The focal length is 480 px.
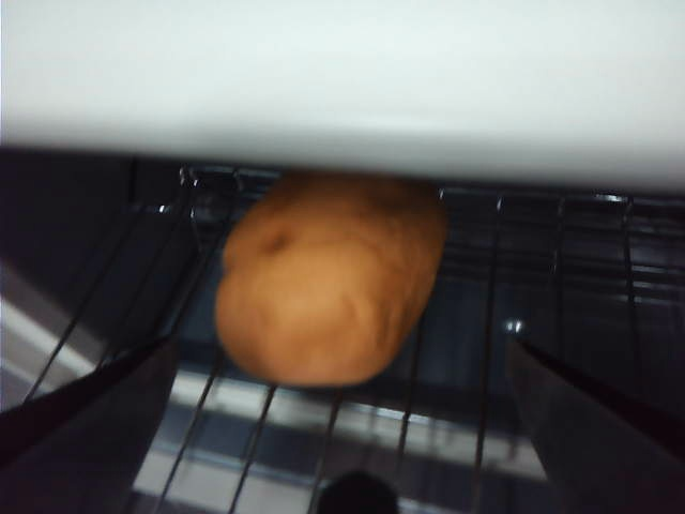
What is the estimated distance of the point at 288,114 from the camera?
62 millimetres

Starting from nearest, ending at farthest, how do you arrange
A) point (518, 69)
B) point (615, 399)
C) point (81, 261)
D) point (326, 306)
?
point (518, 69), point (615, 399), point (326, 306), point (81, 261)

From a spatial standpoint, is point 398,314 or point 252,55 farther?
point 398,314

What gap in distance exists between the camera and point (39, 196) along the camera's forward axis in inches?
6.36

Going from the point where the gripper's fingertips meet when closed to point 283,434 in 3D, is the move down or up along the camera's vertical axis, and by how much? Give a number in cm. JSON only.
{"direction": "down", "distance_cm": 4.6}

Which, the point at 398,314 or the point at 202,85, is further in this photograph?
the point at 398,314

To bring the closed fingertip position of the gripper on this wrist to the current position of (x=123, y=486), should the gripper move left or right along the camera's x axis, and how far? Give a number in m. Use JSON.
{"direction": "left", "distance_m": 0.031}

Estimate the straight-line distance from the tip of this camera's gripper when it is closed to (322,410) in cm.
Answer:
7.2

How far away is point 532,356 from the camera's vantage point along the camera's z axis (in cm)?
9.9

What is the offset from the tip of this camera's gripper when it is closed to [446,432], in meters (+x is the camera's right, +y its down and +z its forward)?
(0.036, 0.041, 0.049)

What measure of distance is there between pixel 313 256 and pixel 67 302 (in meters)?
0.113

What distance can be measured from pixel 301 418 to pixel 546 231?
5.44 inches

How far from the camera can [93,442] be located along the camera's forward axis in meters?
0.060

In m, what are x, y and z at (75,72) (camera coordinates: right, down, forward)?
(-0.038, -0.025, 0.066)

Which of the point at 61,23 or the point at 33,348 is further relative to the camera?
the point at 33,348

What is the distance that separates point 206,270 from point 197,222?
25 mm

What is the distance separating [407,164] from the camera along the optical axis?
0.211 feet

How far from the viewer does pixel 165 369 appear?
96 millimetres

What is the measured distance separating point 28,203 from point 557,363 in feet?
0.535

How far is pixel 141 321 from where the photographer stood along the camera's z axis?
210 mm

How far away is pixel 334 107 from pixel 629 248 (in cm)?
20.2

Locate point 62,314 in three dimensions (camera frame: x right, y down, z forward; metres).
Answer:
(-0.105, 0.021, 0.177)

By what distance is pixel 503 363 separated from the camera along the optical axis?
201mm

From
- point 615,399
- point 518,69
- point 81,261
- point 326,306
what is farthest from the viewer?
point 81,261

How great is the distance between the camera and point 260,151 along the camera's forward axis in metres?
0.066

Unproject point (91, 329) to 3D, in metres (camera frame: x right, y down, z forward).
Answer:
(-0.101, 0.029, 0.188)
